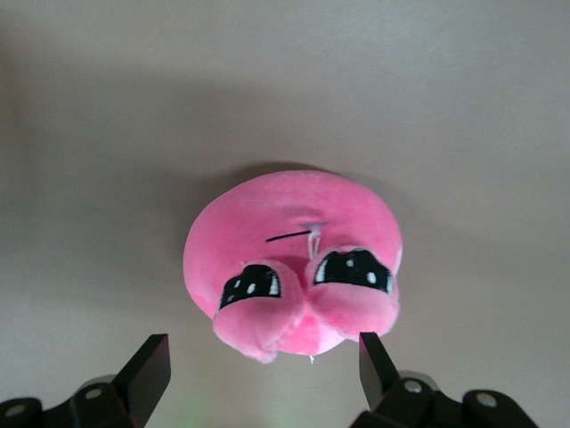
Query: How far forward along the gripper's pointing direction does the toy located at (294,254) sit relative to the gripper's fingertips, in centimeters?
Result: Around 6.7cm
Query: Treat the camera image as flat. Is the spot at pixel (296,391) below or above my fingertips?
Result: Below
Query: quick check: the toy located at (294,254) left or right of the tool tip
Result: Right
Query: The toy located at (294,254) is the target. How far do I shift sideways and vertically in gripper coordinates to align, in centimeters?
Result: Right 1.6cm, up 2.6cm
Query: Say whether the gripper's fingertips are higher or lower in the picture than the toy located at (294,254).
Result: Lower
